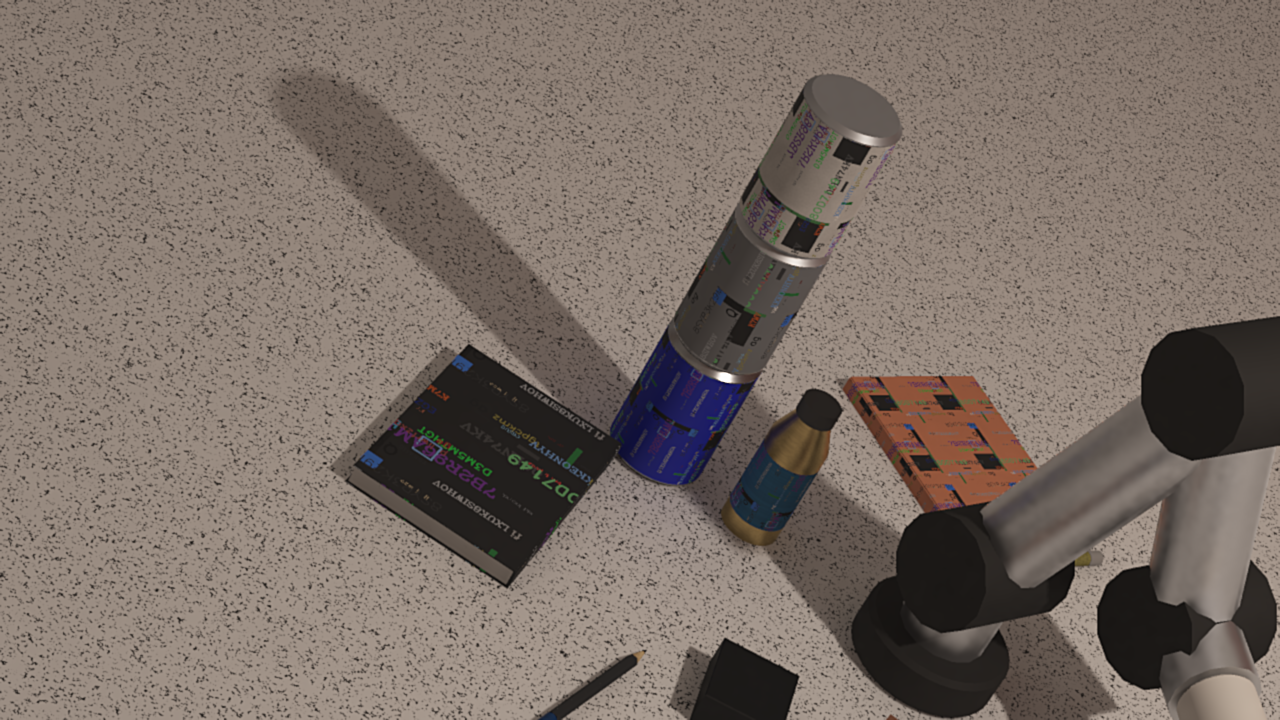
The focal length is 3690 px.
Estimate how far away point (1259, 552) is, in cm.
290.9
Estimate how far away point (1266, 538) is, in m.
2.929
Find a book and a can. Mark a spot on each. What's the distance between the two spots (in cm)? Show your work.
Book: pixel (941, 437), depth: about 281.3 cm
Can: pixel (677, 413), depth: about 259.7 cm
Gap across the image: about 20.5 cm
Depth gap = 281.3 - 259.7 = 21.6 cm
Total distance = sqrt(gap across the image^2 + depth gap^2) = sqrt(20.5^2 + 21.6^2) = 29.8 cm
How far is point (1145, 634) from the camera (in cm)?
251.2
